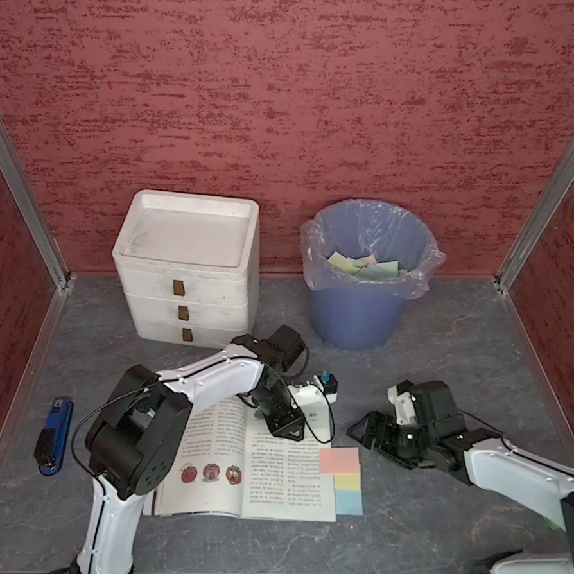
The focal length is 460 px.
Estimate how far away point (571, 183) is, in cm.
101.3
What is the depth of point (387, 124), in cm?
94.0
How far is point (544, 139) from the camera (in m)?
0.973
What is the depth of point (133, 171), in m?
1.027
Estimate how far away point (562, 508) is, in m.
0.470
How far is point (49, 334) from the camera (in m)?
1.146
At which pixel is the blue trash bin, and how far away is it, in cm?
(357, 313), 98.3 cm
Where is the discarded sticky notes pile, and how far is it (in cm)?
(366, 265), 106.1 cm
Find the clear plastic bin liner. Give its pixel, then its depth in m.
(356, 244), 1.063 m
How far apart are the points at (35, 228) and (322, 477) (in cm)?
87.2
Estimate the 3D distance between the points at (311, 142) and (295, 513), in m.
0.737
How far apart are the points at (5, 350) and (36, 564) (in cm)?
44.9
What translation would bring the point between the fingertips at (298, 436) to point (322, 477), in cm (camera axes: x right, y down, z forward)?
4.3, 7.1, -2.3
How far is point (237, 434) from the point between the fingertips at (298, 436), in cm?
11.9
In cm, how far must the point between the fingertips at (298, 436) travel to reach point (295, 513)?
13.8
